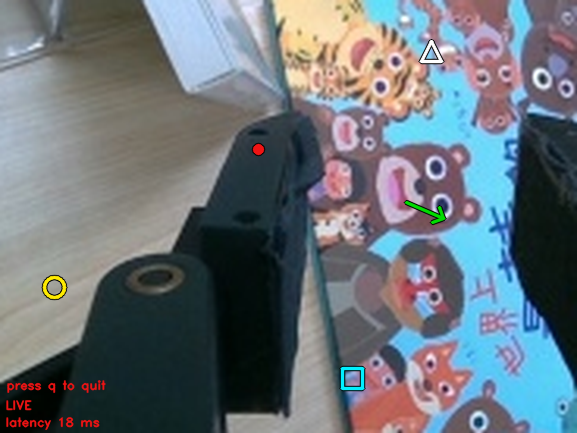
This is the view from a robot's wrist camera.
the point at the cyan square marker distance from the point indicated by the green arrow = 8.4 centimetres
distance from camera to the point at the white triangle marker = 32.4 centimetres
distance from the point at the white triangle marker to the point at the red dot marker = 24.9 centimetres
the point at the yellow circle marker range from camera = 26.7 centimetres
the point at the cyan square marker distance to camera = 29.9 centimetres
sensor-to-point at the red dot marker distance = 9.7 centimetres
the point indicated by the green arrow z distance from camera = 31.7 centimetres
